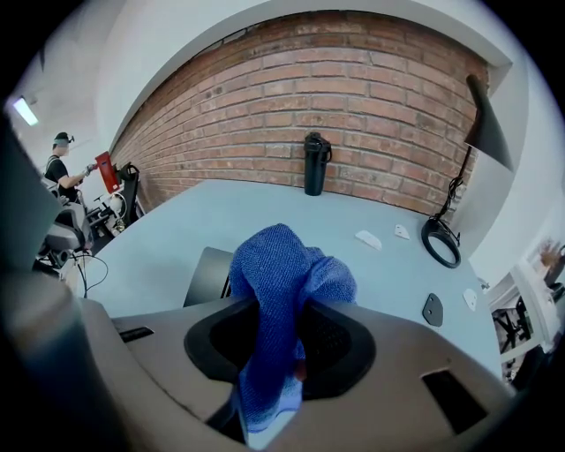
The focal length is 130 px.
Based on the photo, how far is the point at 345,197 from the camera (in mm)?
481

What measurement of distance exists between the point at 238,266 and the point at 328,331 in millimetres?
77

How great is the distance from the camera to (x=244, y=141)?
0.53 m

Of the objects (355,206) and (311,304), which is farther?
(355,206)

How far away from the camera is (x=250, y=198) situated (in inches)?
19.27

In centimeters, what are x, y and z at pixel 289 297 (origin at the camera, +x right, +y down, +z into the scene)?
(0.5, 5.0, 8.5)

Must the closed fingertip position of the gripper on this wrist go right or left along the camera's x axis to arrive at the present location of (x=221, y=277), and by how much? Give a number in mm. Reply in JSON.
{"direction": "left", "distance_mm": 59}

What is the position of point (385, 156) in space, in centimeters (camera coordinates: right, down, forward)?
(35.2, -23.3, 35.9)

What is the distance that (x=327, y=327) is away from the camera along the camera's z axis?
6.5 cm

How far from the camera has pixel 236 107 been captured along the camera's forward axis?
441 mm

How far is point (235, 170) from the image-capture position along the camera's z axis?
634mm

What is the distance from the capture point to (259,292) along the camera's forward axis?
8.6cm

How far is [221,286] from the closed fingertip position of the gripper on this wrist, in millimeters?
63

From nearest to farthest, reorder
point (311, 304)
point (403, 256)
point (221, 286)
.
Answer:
1. point (311, 304)
2. point (221, 286)
3. point (403, 256)

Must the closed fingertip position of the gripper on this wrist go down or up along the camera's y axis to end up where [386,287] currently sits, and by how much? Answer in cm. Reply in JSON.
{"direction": "down", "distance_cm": 6.3}

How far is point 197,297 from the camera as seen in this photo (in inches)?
4.83

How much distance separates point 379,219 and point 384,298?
0.868 ft

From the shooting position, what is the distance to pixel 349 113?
0.33 m

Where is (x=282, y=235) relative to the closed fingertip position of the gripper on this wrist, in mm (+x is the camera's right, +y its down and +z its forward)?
(7, -45, 1)

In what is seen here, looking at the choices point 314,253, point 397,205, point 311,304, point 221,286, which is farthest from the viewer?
point 397,205

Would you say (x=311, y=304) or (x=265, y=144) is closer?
(x=311, y=304)

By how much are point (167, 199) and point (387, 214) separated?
68.92 inches

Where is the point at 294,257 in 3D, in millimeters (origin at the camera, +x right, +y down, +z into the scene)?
(9, 24, 98)

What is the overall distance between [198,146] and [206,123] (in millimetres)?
156

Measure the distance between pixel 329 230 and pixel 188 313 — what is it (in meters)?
0.33

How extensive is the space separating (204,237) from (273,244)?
0.30m

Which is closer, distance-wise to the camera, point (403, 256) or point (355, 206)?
point (403, 256)
